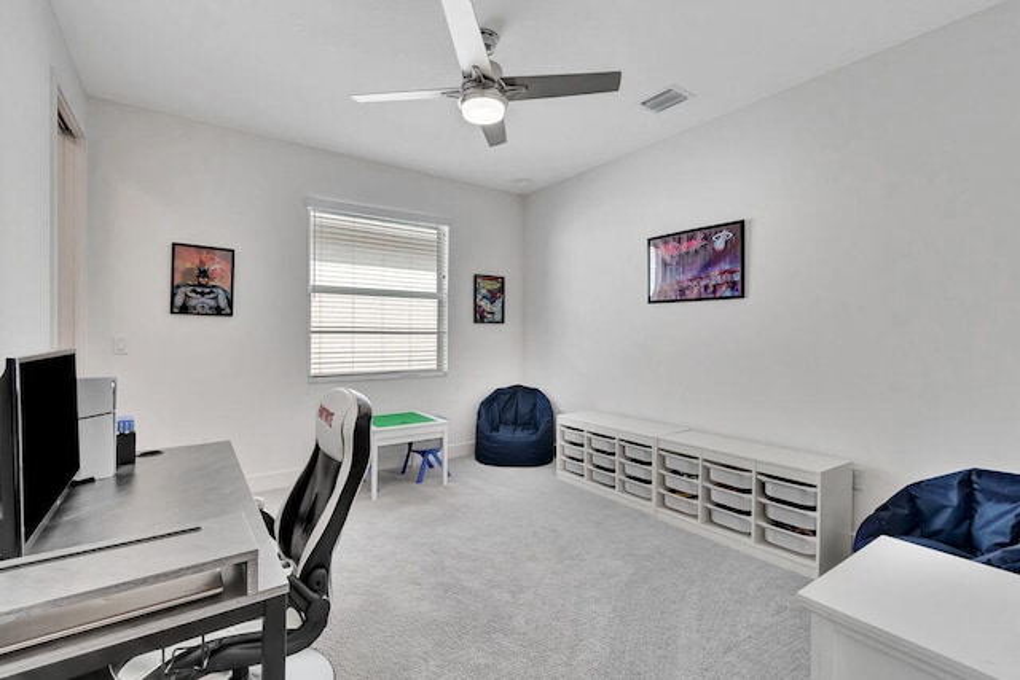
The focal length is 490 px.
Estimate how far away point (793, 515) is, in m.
2.691
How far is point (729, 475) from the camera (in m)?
2.988
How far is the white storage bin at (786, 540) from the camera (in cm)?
269.5
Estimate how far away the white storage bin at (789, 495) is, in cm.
267.1
